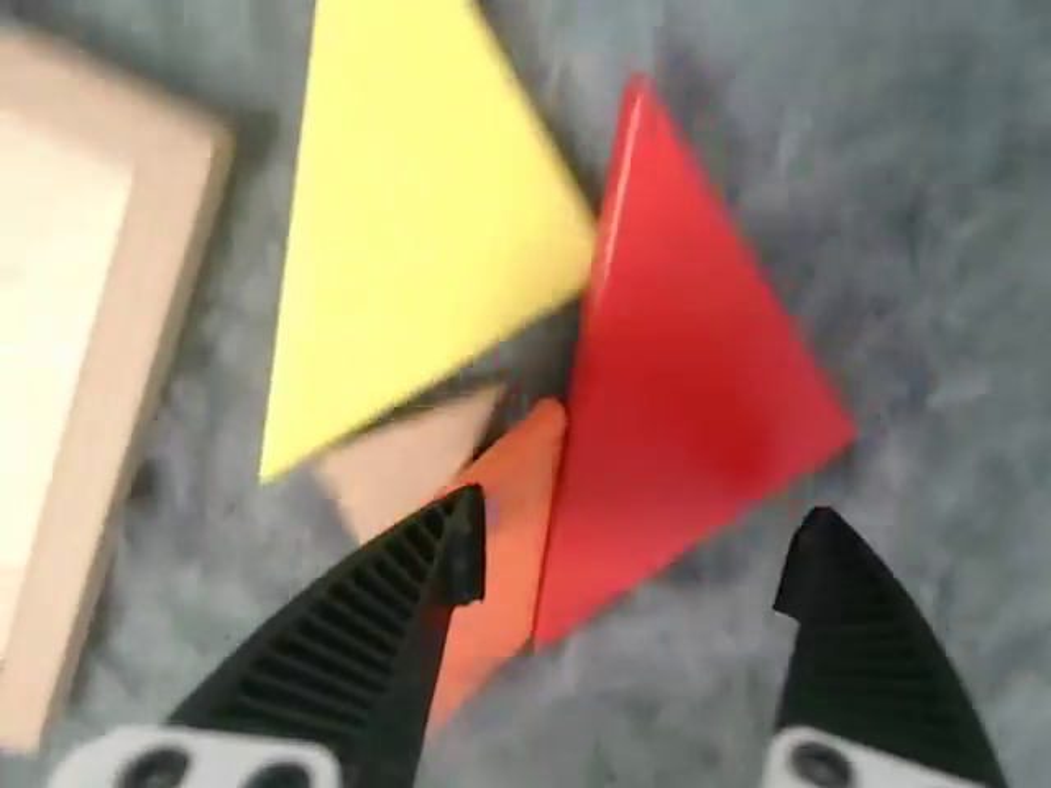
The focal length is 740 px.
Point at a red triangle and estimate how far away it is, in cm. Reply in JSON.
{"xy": [690, 396], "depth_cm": 11.9}
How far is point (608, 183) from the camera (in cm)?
11.7
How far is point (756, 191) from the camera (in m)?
0.12
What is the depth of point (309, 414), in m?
0.12
